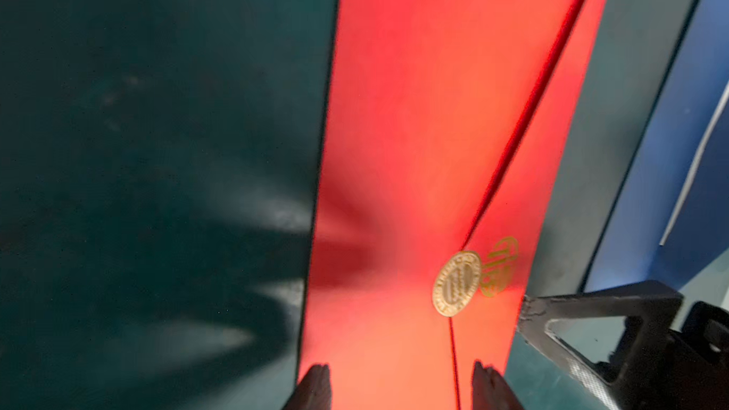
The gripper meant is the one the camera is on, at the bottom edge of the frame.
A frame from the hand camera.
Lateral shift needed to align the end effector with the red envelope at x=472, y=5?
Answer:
2.0 cm to the right
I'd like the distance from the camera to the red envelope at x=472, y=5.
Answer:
10.3 cm
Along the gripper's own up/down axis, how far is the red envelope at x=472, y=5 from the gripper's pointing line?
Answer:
8.5 cm up
